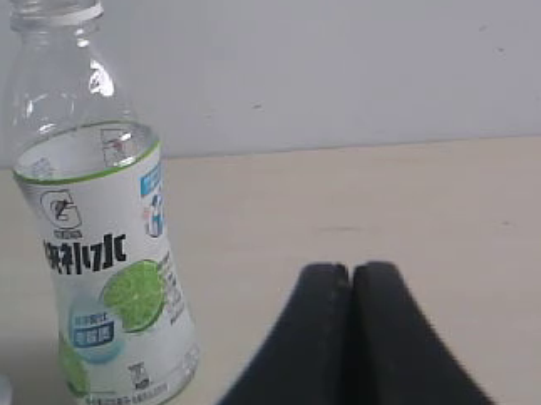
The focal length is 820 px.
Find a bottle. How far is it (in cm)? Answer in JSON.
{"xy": [86, 159], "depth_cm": 39.5}
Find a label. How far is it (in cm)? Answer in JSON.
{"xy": [128, 335], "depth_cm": 42.7}
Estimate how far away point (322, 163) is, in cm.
70.0
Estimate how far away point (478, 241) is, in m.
0.567
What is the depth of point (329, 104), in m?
0.715
